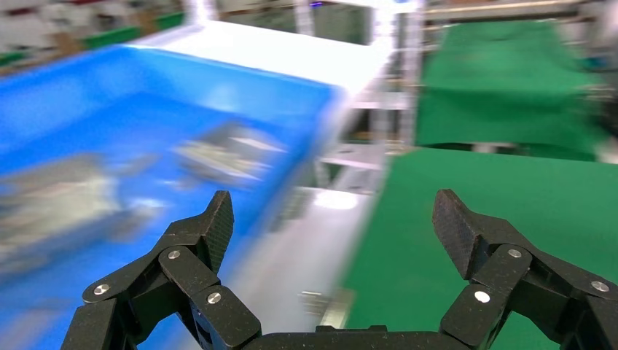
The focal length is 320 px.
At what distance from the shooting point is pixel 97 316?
0.08 meters

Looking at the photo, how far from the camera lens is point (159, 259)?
10.4 centimetres

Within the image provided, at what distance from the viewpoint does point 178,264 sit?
4.00 inches
